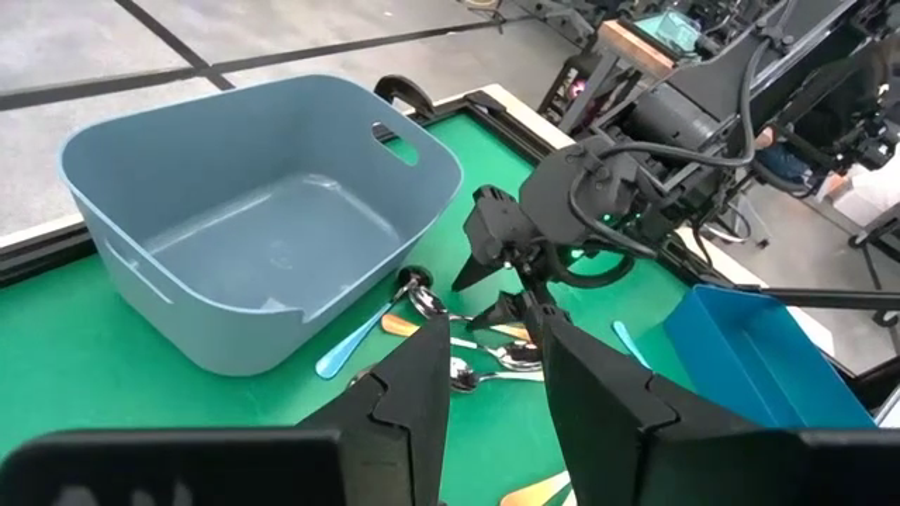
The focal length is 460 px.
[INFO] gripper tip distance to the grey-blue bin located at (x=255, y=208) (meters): 0.390
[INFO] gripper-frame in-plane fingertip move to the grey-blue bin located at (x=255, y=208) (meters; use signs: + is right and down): [-0.203, 0.050]
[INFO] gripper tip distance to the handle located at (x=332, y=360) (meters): 0.289
